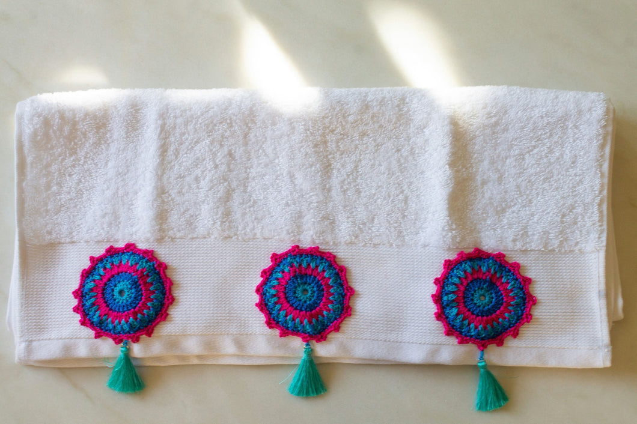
> The pink yarn trim at pixel (478, 319) — depth?
44.9 cm.
> Find the real distance, not the image one, between the white towel at pixel (316, 199) and the blue crochet center at pixel (128, 295).
15.2 cm.
> depth of the blue crochet center at pixel (128, 295)
45.1 cm.
> What distance separates the white towel at pixel (316, 199) from the camera?
45.5 cm.
> How far apart, point to point, are the turquoise tassel at pixel (488, 389) and point (532, 196)?
14.4 cm.
> distance camera the turquoise tassel at pixel (488, 389)
45.4 cm.
